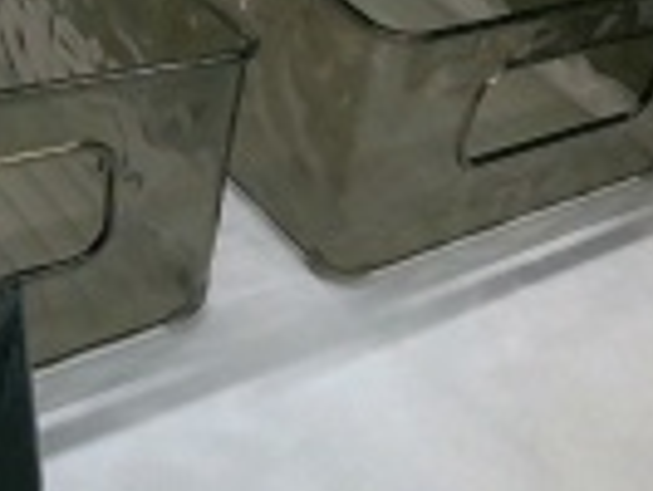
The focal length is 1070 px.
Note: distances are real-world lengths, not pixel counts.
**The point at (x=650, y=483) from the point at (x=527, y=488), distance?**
3.2 cm

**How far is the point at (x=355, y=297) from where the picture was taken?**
28.8 cm

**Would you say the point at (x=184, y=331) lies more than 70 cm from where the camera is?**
no

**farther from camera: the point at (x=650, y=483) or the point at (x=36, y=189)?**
the point at (x=36, y=189)

